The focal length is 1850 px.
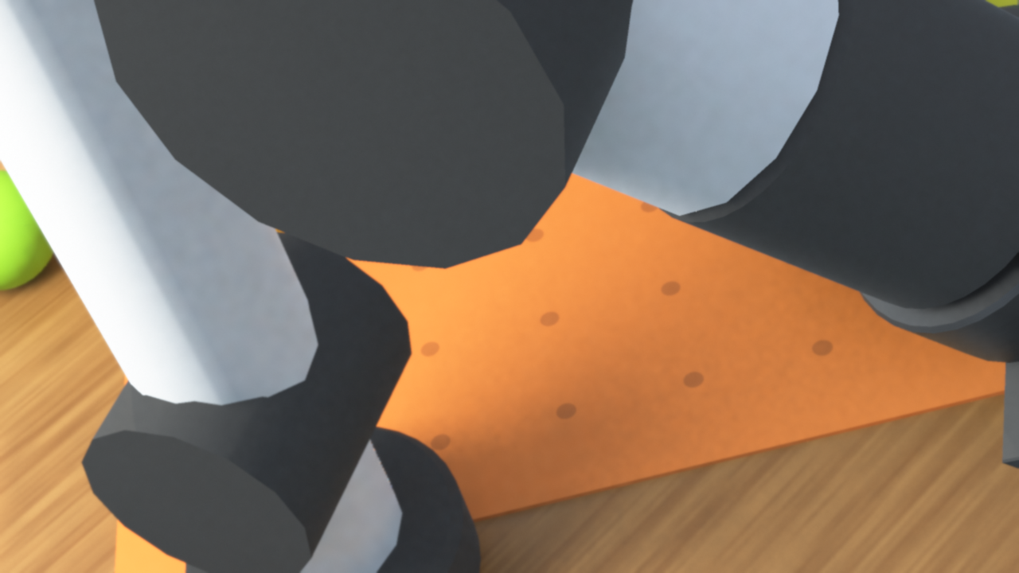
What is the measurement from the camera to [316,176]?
12.75 inches

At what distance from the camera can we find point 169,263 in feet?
1.829

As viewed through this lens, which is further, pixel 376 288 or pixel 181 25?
pixel 376 288

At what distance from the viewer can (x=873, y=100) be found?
1.130 feet

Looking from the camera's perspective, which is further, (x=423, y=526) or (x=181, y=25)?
(x=423, y=526)

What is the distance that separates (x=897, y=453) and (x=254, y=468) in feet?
0.853

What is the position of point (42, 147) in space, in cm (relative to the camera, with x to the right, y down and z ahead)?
(-13.2, -3.9, 52.2)

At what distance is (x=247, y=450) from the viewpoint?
23.44 inches

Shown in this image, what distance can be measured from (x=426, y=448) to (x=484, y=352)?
8.5cm

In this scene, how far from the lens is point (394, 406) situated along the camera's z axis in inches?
31.06

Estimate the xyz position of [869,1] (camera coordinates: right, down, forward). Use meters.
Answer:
(0.067, -0.053, 0.345)

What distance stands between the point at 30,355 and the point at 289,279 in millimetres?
308

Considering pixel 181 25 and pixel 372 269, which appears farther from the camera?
pixel 372 269

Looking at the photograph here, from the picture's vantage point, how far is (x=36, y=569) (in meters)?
0.776

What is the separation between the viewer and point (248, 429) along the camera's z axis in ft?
1.964

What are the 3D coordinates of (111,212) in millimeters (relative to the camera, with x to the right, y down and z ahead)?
(-116, -22, 539)

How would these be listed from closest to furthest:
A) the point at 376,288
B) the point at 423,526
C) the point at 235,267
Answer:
the point at 235,267, the point at 376,288, the point at 423,526

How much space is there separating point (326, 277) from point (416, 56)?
0.351 m

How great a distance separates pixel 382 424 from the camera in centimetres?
78.3

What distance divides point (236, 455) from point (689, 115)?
11.75 inches

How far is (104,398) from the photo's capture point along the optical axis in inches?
32.98

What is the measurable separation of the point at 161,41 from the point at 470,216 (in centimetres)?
6.0

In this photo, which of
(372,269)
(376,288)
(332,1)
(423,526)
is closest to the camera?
(332,1)
